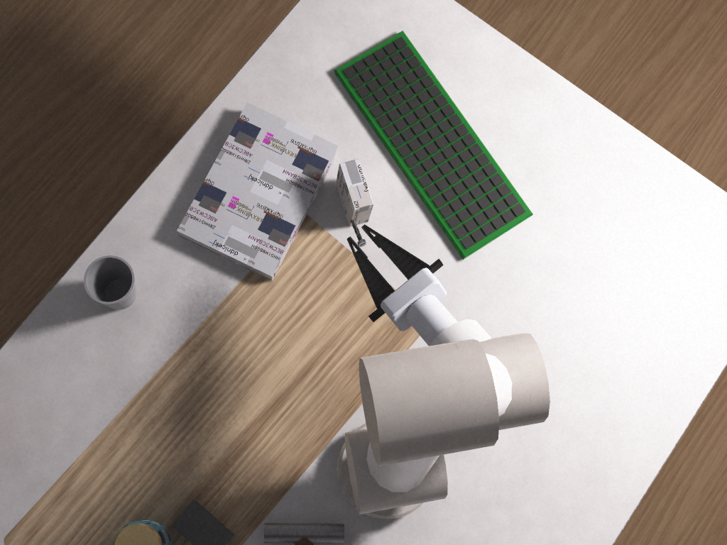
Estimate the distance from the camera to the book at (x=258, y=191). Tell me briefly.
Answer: I'd estimate 1.43 metres.
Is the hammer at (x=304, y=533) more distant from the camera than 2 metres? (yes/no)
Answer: No
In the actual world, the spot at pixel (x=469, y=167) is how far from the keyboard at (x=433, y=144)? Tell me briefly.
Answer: I get 0.07 metres.
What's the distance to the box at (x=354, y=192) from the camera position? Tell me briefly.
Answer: Maybe 1.38 metres.
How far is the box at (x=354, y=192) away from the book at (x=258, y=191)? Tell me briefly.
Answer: roughly 0.15 metres
